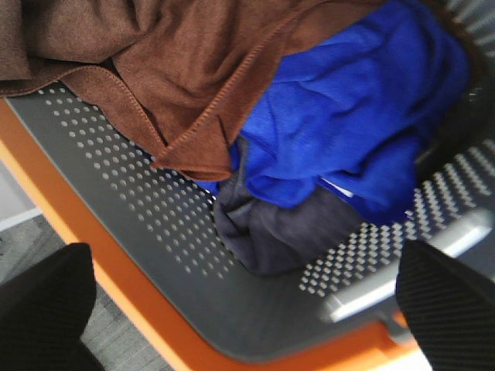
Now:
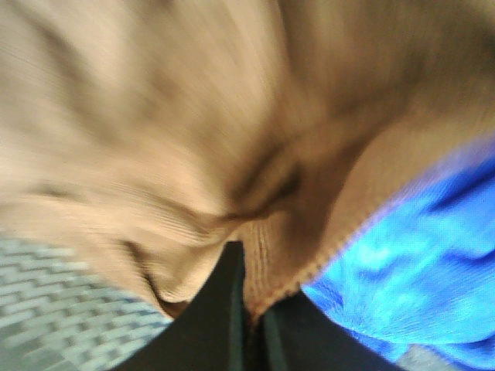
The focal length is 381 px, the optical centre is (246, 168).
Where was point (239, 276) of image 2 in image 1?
on the gripper
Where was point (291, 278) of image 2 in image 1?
moved
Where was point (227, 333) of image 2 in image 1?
on the gripper
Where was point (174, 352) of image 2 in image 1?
on the gripper
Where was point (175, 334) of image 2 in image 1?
on the gripper
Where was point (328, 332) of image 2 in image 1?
on the gripper
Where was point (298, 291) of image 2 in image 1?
on the gripper
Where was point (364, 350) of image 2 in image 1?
on the gripper
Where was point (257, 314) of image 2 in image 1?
on the gripper
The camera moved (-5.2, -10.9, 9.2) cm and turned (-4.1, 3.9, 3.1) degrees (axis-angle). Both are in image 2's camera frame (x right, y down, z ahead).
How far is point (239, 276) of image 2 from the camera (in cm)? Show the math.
Match in image 1: it moves with the camera, so can't triangulate
Depth: about 9.4 cm
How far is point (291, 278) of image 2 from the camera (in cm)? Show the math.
Match in image 1: it moved, so can't triangulate
Depth: about 9.0 cm
